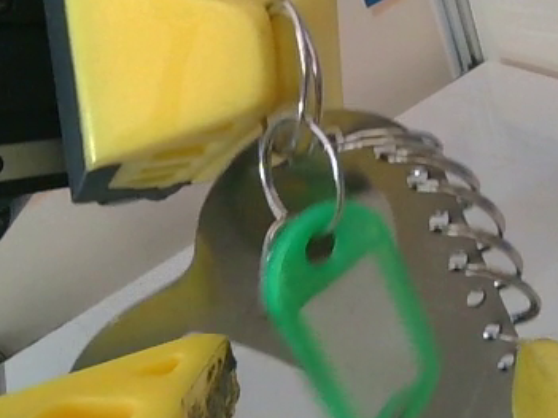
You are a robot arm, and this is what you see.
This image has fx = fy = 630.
how far away is the spot at pixel <164, 385> from the camera in this shot 3.1 in
The spot at pixel <194, 387> — depth? 3.2 in
Work out whether the spot at pixel <541, 277> or the spot at pixel <420, 24> is the more distant one. the spot at pixel <420, 24>
Which is nearest the camera out of the spot at pixel <557, 96> and the spot at pixel <293, 404>? the spot at pixel <293, 404>
How far off is the spot at pixel <420, 24> from the spot at pixel <194, 387>? 33.6 in
distance from camera to the spot at pixel <549, 135>? 25.6 in
how far apart the spot at pixel <557, 96> and the spot at pixel <541, 277> 11.8 in
